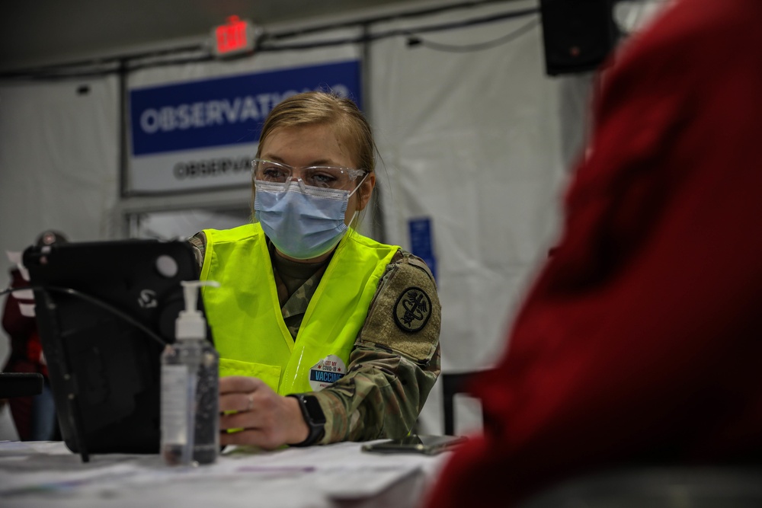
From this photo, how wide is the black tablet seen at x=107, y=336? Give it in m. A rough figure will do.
0.22 meters.

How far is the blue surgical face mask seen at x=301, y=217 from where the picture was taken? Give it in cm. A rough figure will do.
168 centimeters.

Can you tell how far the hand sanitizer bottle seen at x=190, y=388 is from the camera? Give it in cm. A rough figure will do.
111 centimeters.

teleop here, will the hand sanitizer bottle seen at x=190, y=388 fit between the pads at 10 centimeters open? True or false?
True.

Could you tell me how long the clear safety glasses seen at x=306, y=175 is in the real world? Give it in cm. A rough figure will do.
16 centimeters.

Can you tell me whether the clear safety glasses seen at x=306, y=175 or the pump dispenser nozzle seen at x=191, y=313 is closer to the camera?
The pump dispenser nozzle.

